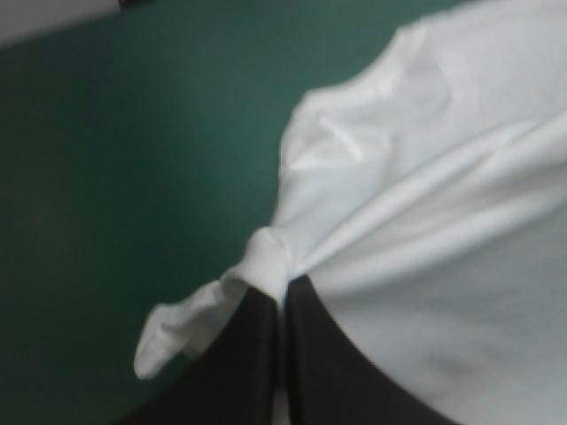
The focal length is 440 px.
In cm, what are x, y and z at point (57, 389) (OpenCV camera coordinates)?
(-18.0, 16.1, 35.8)

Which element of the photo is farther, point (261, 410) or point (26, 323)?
point (26, 323)

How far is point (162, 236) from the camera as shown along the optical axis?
39.7 centimetres

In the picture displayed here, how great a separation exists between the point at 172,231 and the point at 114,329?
9.4 centimetres

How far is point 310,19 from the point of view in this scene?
468 mm

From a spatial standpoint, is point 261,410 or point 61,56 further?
point 61,56

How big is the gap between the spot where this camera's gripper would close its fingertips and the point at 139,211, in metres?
0.313

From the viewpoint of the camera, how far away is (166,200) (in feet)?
1.337

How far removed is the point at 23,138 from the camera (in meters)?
0.429

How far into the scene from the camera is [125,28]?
466 mm

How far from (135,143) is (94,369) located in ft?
0.666

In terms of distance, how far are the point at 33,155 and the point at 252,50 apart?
239 mm

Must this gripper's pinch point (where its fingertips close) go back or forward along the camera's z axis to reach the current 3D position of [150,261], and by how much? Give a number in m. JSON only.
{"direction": "forward", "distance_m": 0.270}

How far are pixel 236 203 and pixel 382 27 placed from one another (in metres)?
0.243

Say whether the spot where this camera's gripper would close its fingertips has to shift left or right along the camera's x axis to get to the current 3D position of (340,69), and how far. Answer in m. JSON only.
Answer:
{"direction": "right", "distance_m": 0.061}

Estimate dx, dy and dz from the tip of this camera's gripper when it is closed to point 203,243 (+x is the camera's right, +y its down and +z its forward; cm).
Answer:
(-7.1, 1.6, 27.5)

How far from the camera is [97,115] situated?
436 mm

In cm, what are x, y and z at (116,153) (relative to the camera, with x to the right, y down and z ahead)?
(-15.7, -3.6, 42.3)

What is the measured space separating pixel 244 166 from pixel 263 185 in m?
0.027

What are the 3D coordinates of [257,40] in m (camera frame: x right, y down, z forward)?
(-0.024, -0.158, 0.461)

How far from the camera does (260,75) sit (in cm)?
44.8

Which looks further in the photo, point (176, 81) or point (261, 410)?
point (176, 81)

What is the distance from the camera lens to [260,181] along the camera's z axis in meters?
0.413

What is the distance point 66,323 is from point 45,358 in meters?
0.030

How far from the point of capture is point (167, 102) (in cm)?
43.9
